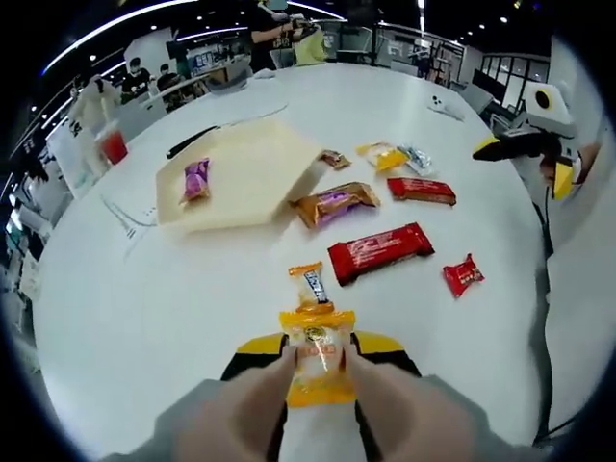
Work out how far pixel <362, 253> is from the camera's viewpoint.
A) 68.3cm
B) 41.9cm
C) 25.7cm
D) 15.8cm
D) 15.8cm
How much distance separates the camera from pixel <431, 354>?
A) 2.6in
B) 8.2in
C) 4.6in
C) 4.6in
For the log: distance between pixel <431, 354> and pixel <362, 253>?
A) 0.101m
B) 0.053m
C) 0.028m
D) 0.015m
A) 0.101m
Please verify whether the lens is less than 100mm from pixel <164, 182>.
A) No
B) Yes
A) No
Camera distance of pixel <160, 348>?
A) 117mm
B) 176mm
A) 117mm
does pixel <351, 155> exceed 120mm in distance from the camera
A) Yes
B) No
A) Yes
